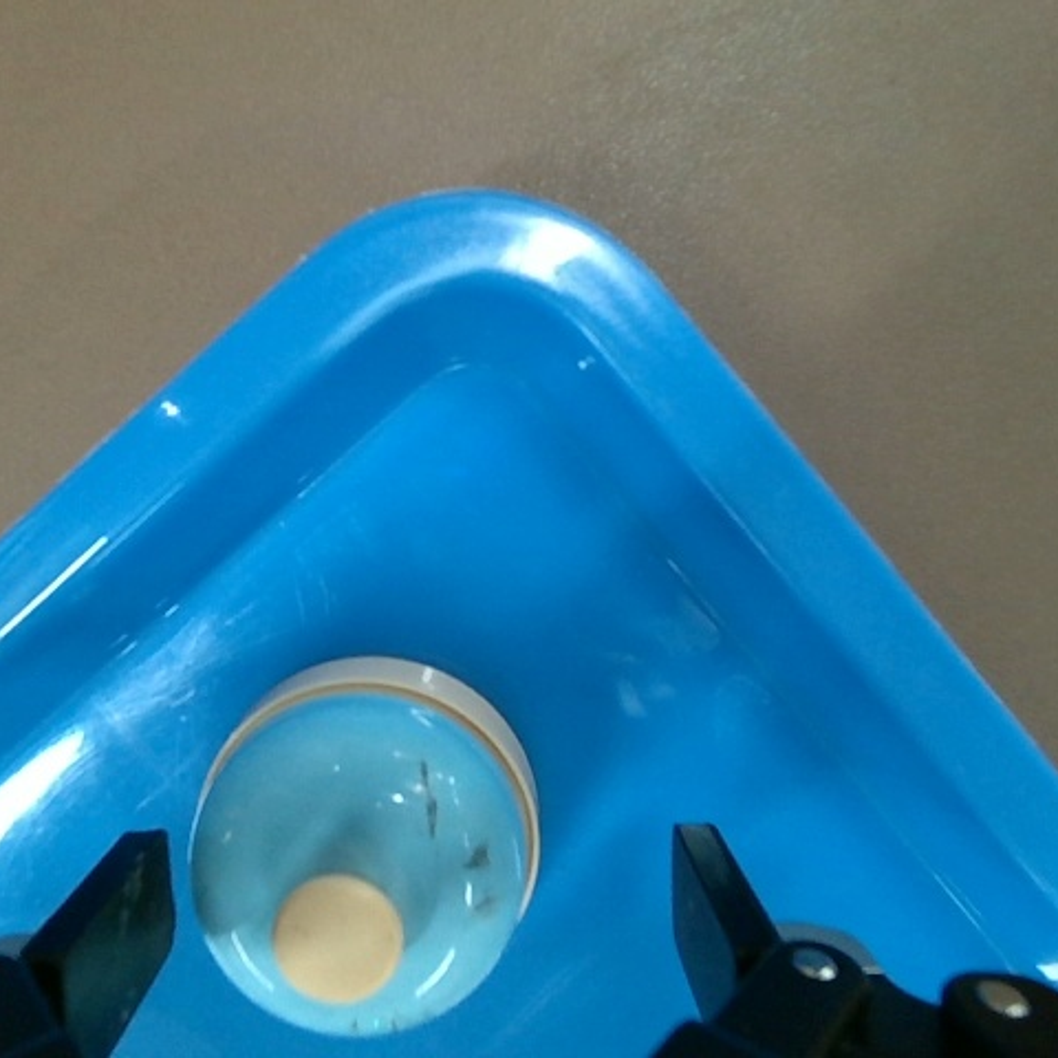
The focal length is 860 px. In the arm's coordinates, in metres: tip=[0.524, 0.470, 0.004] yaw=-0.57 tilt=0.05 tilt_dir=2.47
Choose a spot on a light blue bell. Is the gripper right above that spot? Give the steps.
Light blue bell: at (366, 834)
Spot straight below the gripper: (420, 842)
Offset right in the image ~ -0.004 m
Offset up in the image ~ 0.016 m
Image right, in the arm's axes = (cos(yaw), sin(yaw)) = (cos(-0.57), sin(-0.57)) = (0.842, -0.540)
Image up, in the arm's axes = (-sin(yaw), cos(yaw)) = (0.540, 0.842)
Move = offset right * image right + offset up * image up = -0.004 * (0.842, -0.540) + 0.016 * (0.540, 0.842) = (0.005, 0.016) m
New position = tip + move = (0.524, 0.470) + (0.005, 0.016) = (0.529, 0.486) m
Distance to move = sqrt(0.005**2 + 0.016**2) = 0.017 m
Lined up (within 0.02 m)? 0.017 < 0.02, so yes
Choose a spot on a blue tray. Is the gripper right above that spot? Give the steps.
Blue tray: at (494, 287)
Spot straight below the gripper: (420, 842)
Offset right in the image ~ 0.015 m
Offset up in the image ~ 0.100 m
Image right, in the arm's axes = (cos(yaw), sin(yaw)) = (cos(-0.57), sin(-0.57)) = (0.842, -0.540)
Image up, in the arm's axes = (-sin(yaw), cos(yaw)) = (0.540, 0.842)
Move = offset right * image right + offset up * image up = 0.015 * (0.842, -0.540) + 0.100 * (0.540, 0.842) = (0.067, 0.076) m
New position = tip + move = (0.524, 0.470) + (0.067, 0.076) = (0.591, 0.546) m
Distance to move = sqrt(0.067**2 + 0.076**2) = 0.101 m
Lined up (within 0.02 m)? 0.101 >= 0.02, so no
